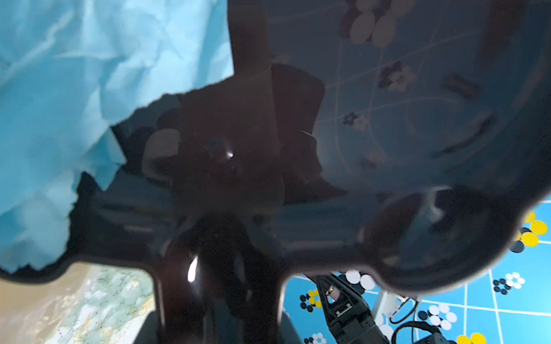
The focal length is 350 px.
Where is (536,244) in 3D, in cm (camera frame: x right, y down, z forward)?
(53.7, 13.7, 86.5)

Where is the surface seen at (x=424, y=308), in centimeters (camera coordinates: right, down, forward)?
(33.7, 29.3, 92.8)

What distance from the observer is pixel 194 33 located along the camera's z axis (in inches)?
2.30

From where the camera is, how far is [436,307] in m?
0.920

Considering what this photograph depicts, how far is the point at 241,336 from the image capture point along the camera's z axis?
3.16 inches

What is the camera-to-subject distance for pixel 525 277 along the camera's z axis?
869 mm

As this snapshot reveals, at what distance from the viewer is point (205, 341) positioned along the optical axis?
7.9 centimetres

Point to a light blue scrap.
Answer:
(74, 31)

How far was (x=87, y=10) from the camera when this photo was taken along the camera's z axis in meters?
0.051

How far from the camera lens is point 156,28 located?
56 mm

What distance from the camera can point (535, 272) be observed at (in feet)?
2.833
